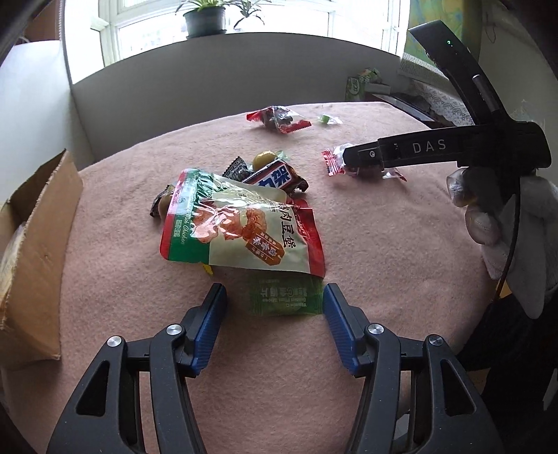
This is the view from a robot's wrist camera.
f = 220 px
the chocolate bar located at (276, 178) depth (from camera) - 163 mm
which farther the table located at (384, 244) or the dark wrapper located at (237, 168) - the dark wrapper
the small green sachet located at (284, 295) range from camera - 119 mm
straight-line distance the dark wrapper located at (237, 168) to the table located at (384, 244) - 144 mm
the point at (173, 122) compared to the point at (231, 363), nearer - the point at (231, 363)
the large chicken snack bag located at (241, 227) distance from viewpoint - 110 mm
